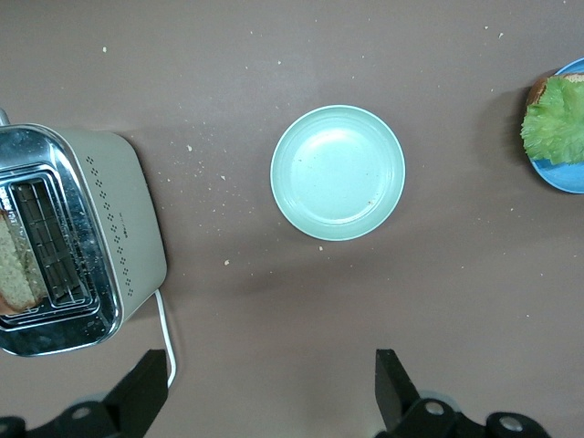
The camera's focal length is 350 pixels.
Operator: Is the toaster in the direction the gripper goes when it moves left in the camera image?
Options: yes | no
Robot: yes
Operator: Measuring sideways from the toaster, which edge of the frame, left or right, could a ruler reach in the shortest distance?
Options: left | right
Robot: left
